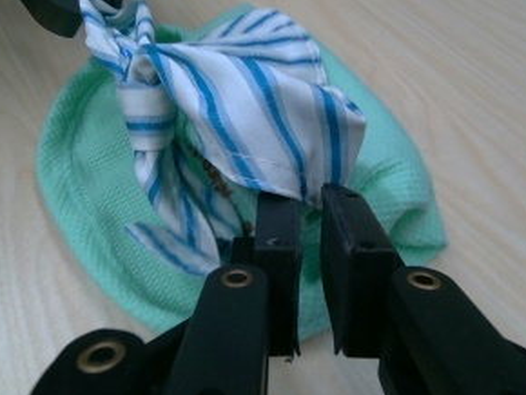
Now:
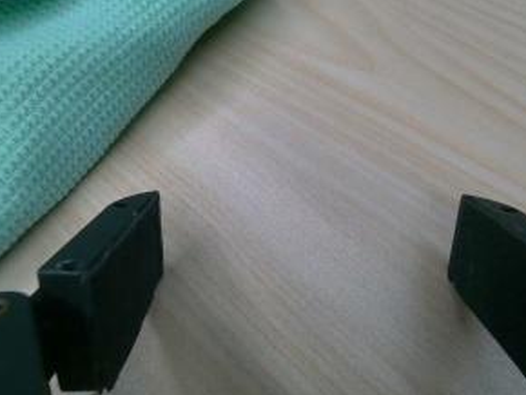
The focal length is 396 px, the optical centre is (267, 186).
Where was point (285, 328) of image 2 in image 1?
out of view
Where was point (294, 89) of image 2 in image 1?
[470, 244]
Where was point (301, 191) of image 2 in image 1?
hidden
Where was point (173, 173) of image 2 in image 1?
hidden
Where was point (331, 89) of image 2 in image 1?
[501, 252]
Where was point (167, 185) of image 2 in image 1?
hidden
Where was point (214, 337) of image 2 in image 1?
out of view
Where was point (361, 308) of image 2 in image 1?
out of view
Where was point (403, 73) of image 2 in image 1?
out of view
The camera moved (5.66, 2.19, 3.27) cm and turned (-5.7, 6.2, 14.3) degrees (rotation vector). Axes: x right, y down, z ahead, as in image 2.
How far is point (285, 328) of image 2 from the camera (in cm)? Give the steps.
Same point in image 1: out of view, so can't triangulate
Depth by eye ≈ 9.7 cm
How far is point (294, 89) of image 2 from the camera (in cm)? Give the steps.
Same point in image 1: (470, 244)
Lens distortion: small
Corrected for the turn = (470, 244) rotated by (5.7, -6.2, -14.3) degrees = (421, 159)
Parallax in x = 421 − 294 = 127 px
Pixels from centre = 421 − 267 = 154 px
Depth = (focal length × move right − pixels from centre × move ahead) / parallax = (396 × 5.66 − 154 × 3.27) / 127 = (2241.36 − 503.58) / 127 = 1737.78 / 127 = 13.7 cm
